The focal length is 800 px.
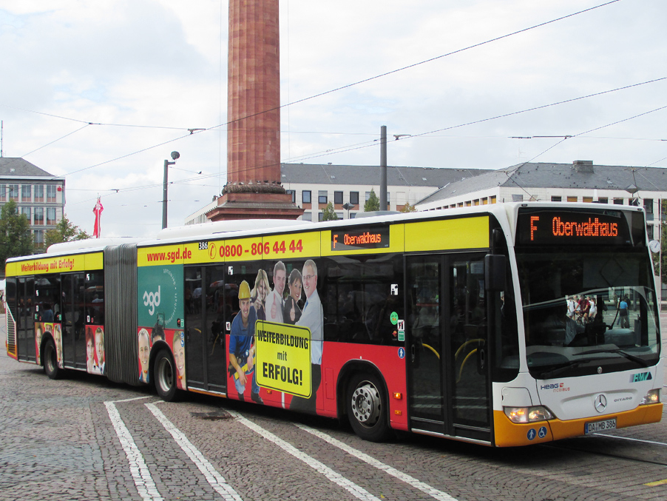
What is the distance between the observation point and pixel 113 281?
16.4 meters

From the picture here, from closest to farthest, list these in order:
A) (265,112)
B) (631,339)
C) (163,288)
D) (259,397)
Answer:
(631,339) < (259,397) < (163,288) < (265,112)

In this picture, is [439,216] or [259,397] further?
[259,397]

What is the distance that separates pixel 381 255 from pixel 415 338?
1.18 m

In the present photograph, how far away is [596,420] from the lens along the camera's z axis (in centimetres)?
863

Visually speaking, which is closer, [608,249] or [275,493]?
[275,493]

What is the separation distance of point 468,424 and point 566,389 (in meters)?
1.08

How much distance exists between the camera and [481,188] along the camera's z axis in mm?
79675

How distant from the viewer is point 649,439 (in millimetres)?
9890

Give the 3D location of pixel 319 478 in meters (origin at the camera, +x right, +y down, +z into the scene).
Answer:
(-0.13, 2.24, 7.88)

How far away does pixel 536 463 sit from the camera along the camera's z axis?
28.6 ft

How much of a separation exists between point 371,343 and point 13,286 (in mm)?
13884

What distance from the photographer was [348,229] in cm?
1044

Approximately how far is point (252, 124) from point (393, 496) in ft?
78.2

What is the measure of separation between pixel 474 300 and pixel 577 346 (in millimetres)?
1217

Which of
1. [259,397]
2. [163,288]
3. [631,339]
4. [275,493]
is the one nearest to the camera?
[275,493]

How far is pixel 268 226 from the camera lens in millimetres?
13259

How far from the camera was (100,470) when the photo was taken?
27.2 feet

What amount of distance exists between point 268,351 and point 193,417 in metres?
1.62

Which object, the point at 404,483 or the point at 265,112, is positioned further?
the point at 265,112

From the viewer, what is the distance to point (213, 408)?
1347 cm

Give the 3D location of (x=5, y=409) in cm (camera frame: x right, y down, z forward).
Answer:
(-530, 257, 1303)

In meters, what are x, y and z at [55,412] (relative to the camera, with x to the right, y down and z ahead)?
(-4.39, 2.56, 12.71)
